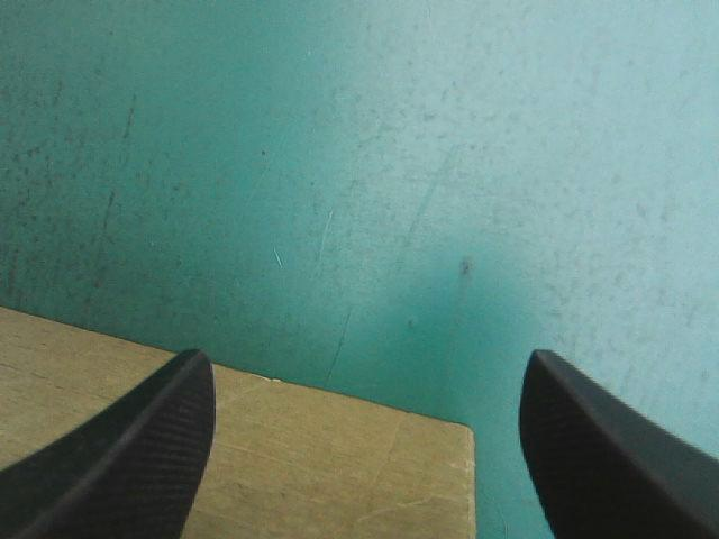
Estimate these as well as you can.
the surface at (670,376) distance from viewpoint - 24.9 centimetres
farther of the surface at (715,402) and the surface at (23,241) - The surface at (23,241)
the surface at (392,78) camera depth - 27.7 centimetres
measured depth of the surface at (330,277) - 27.9 centimetres
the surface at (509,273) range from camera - 26.3 centimetres
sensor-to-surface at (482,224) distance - 26.6 centimetres
